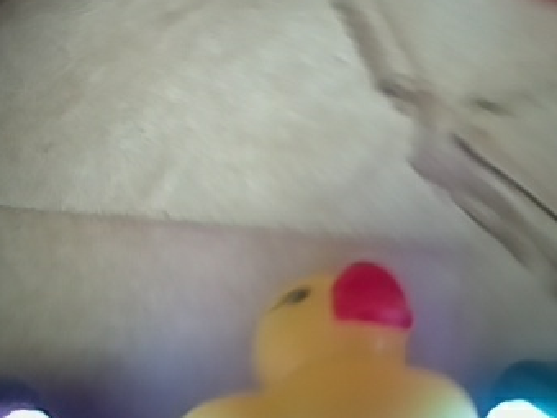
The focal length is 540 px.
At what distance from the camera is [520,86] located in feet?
0.320

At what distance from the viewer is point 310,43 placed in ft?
0.329

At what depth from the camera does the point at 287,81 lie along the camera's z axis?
0.329 feet

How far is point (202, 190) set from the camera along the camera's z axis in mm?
100

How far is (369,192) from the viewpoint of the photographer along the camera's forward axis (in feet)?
0.323

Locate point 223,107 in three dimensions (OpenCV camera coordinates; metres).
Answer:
(-0.010, -0.019, 0.100)

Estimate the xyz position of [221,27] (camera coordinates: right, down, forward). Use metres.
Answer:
(-0.010, -0.034, 0.101)

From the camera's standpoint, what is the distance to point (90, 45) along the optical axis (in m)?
0.102

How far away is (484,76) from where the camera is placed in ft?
0.322

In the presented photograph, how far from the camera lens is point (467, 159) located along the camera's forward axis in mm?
98

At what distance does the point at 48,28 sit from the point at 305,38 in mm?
50

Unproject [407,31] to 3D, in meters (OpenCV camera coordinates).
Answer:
(0.023, -0.032, 0.099)

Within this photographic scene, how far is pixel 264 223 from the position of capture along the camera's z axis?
0.323ft

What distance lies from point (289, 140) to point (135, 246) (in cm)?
3.5

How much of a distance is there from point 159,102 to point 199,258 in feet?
0.099
